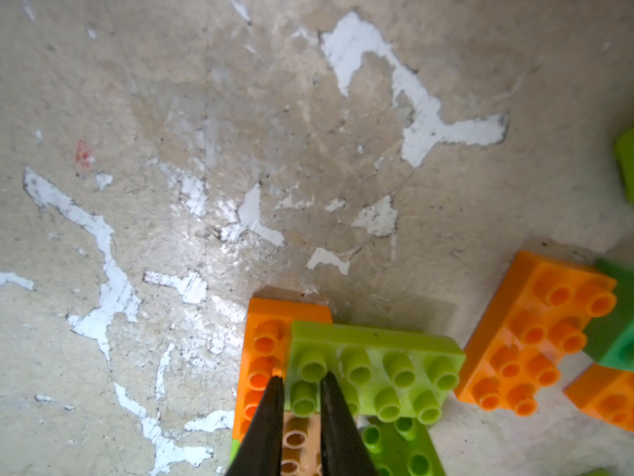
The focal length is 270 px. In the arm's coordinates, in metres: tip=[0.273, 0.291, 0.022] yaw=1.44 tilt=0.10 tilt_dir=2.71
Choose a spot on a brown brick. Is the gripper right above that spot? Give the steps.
Brown brick: at (293, 440)
Where the gripper would land: (301, 389)
Offset right in the picture ~ -0.003 m
Offset up in the picture ~ -0.024 m
Picture right, in the arm's axes = (cos(yaw), sin(yaw)) = (cos(1.44), sin(1.44)) = (0.130, 0.991)
Picture up, in the arm's axes = (-sin(yaw), cos(yaw)) = (-0.991, 0.130)
Move = offset right * picture right + offset up * picture up = -0.003 * (0.130, 0.991) + (-0.024) * (-0.991, 0.130) = (0.023, -0.006) m
New position = tip + move = (0.273, 0.291) + (0.023, -0.006) = (0.296, 0.285) m
Distance to move = sqrt(0.023**2 + (-0.006)**2) = 0.024 m
Lined up (within 0.02 m)? 0.024 >= 0.02, so no
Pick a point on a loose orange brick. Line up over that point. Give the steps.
Loose orange brick: at (534, 334)
Where the gripper would land: (301, 389)
Offset right in the picture ~ 0.086 m
Offset up in the picture ~ 0.015 m
Picture right, in the arm's axes = (cos(yaw), sin(yaw)) = (cos(1.44), sin(1.44)) = (0.130, 0.991)
Picture up, in the arm's axes = (-sin(yaw), cos(yaw)) = (-0.991, 0.130)
Move = offset right * picture right + offset up * picture up = 0.086 * (0.130, 0.991) + 0.015 * (-0.991, 0.130) = (-0.004, 0.087) m
New position = tip + move = (0.273, 0.291) + (-0.004, 0.087) = (0.269, 0.378) m
Distance to move = sqrt((-0.004)**2 + 0.087**2) = 0.087 m
Lined up already (within 0.02 m)? 0.087 >= 0.02, so no
